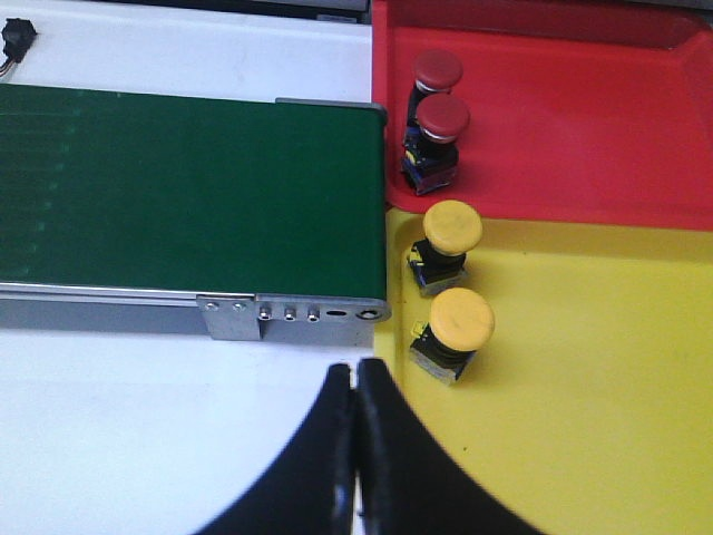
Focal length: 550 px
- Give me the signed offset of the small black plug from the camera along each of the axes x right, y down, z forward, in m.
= (-0.288, -0.191, 0.476)
